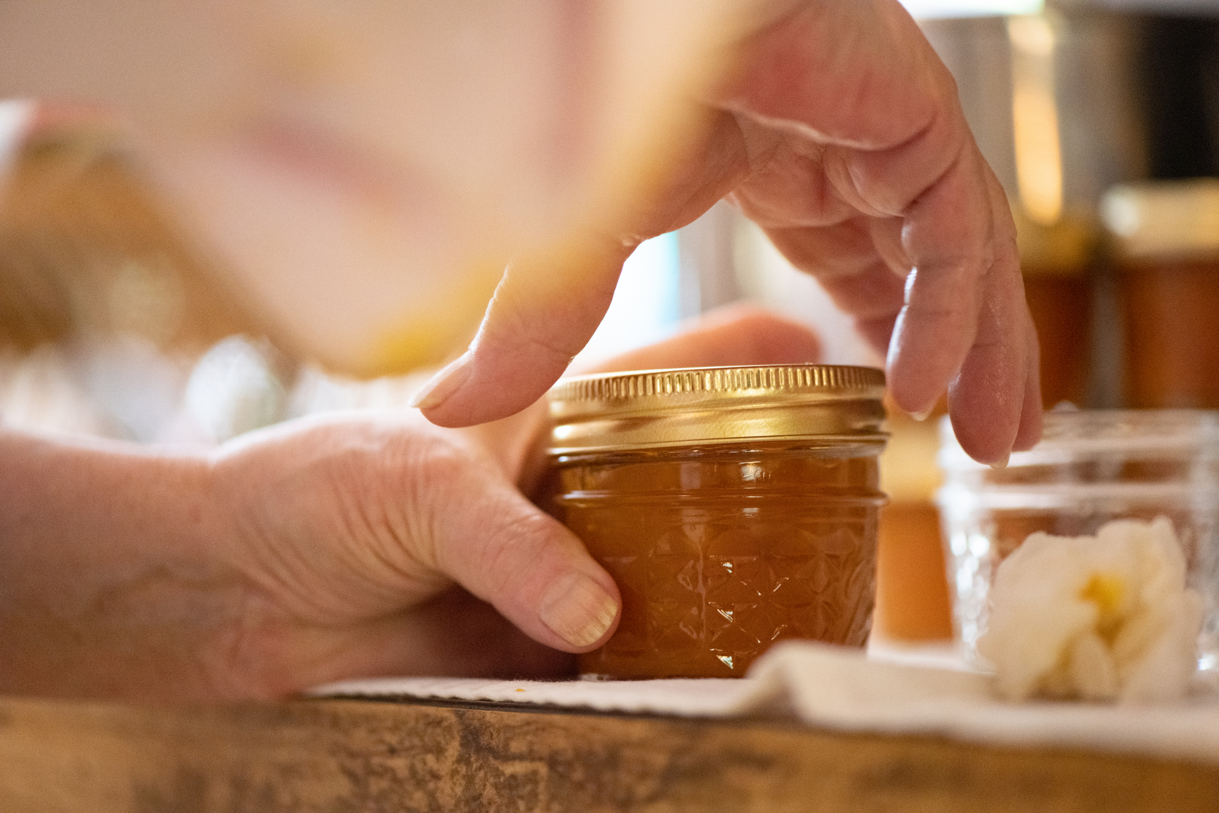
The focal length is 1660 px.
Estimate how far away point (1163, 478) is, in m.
0.49
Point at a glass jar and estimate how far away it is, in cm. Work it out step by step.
Location: (723, 509)
Edges: (557, 511), (881, 503)
Size in pixels = √((881 − 557)² + (511 − 503)²) = 324 px
Actual size ≈ 7.0 cm
Depth = focal length × actual size / size in pixels = 1660 × 7.0 / 324 = 35.9 cm
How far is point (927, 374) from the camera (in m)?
0.36
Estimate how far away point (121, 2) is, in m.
0.24
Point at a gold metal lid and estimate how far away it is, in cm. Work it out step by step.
Location: (716, 406)
Edges: (552, 413), (881, 397)
Size in pixels = √((881 − 552)² + (413 − 397)²) = 329 px
Actual size ≈ 7.1 cm
Depth = focal length × actual size / size in pixels = 1660 × 7.1 / 329 = 35.8 cm
